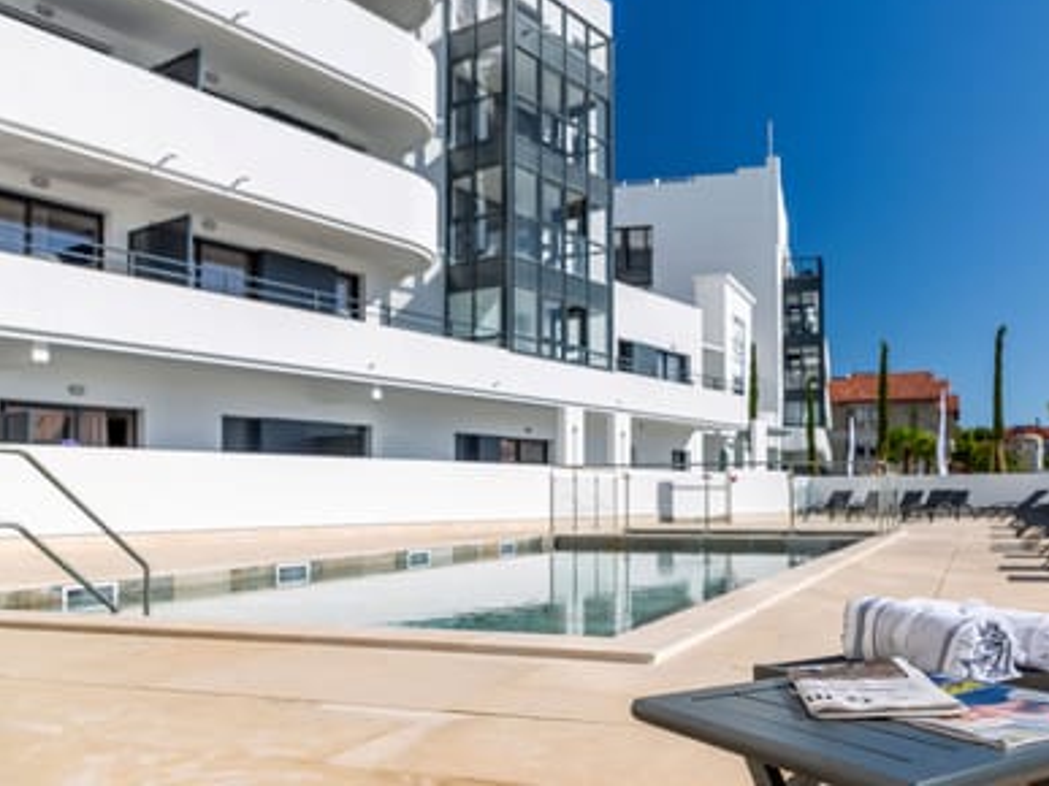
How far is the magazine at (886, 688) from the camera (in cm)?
172.6
